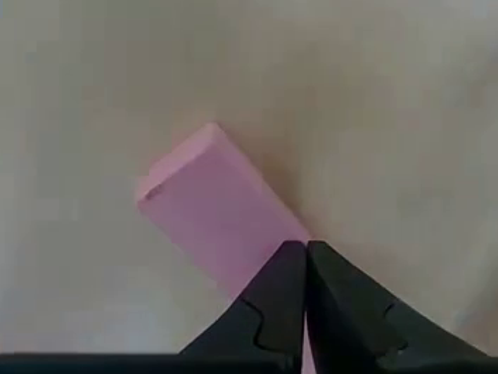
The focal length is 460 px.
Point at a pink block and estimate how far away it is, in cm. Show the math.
Pixel: (207, 197)
Edge pixels: (178, 245), (261, 177)
Apparent size = √((261 - 178)² + (245 - 177)²) = 107 px
Physical size ≈ 2.6 cm
Distance from the camera = focal length × physical size / apparent size = 460 × 2.6 / 107 = 11.2 cm
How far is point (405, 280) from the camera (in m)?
0.130
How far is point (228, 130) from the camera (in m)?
0.104
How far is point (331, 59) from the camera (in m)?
0.099
